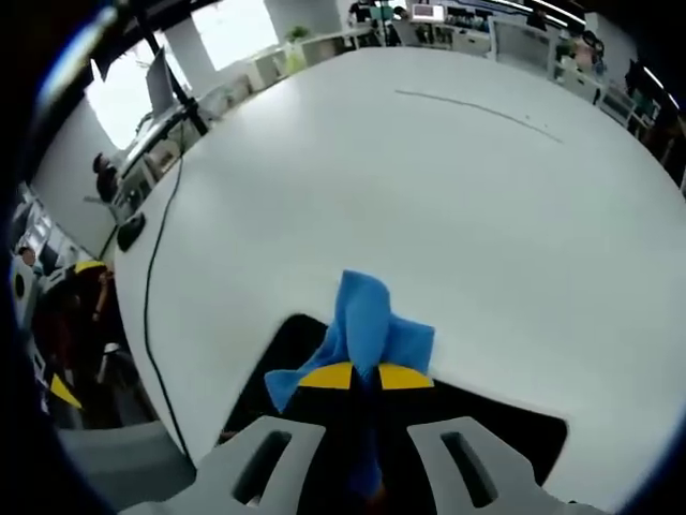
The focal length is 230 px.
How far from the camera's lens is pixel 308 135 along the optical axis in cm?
27.8

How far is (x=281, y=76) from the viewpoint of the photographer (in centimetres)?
290.2

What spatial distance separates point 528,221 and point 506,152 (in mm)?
106

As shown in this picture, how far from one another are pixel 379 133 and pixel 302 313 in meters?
0.227

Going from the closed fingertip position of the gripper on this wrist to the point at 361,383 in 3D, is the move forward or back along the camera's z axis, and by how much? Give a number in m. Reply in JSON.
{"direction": "back", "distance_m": 0.032}

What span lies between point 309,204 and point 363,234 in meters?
0.066

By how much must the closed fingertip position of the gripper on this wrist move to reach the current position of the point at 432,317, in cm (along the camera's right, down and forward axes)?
(3.9, -2.0, 1.0)

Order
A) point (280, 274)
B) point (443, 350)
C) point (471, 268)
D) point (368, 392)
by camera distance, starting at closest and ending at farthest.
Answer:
point (368, 392)
point (443, 350)
point (471, 268)
point (280, 274)

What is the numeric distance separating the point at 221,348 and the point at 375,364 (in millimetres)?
131

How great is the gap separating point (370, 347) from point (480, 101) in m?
0.418

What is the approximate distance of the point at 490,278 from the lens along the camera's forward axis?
5.53 inches

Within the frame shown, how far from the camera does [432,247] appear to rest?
0.161 metres

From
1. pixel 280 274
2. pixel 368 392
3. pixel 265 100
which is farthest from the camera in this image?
pixel 265 100

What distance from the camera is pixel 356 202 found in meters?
0.195

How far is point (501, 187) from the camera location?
177 mm

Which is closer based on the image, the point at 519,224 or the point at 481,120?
the point at 519,224

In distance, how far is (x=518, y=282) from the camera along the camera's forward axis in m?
0.134

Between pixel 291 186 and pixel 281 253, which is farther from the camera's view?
pixel 291 186

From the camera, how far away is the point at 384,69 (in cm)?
42.1

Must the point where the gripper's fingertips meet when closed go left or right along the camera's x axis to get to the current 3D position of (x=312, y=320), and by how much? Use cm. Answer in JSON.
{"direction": "left", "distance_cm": 4.0}

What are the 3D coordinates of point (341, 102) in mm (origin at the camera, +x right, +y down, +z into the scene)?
(-23, -279, 324)

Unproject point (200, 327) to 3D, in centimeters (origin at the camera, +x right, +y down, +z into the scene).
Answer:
(-14.0, 5.9, 16.5)

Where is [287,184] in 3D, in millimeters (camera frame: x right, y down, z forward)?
(-73, -85, 229)

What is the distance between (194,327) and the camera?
16.7cm

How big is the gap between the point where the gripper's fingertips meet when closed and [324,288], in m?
0.060

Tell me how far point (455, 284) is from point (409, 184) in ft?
0.337
